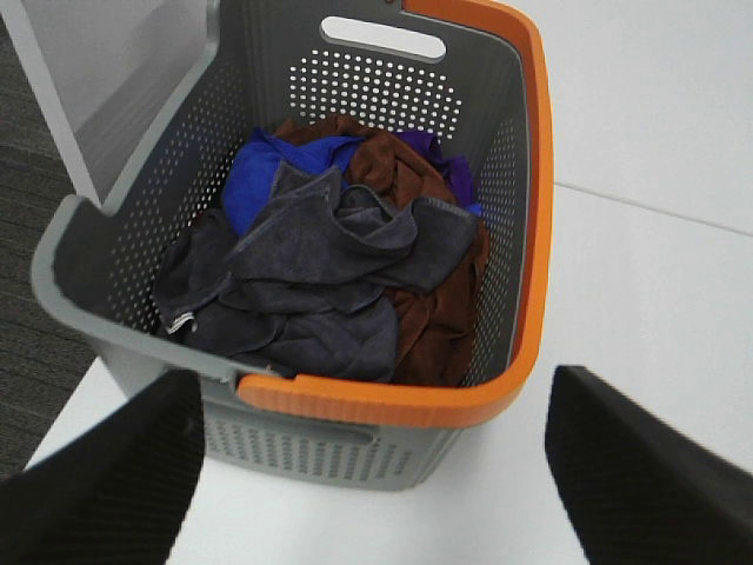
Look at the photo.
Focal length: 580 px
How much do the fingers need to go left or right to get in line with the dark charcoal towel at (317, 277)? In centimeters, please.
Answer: Left: 3.8 centimeters
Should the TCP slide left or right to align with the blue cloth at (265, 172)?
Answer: Left
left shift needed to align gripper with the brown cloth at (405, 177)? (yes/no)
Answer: No
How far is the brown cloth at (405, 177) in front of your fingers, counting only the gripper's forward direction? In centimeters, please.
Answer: Approximately 42.2 centimeters
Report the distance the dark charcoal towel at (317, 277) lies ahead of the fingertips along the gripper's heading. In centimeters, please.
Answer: Approximately 28.9 centimeters
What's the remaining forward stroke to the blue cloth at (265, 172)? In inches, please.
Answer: Approximately 15.7 inches
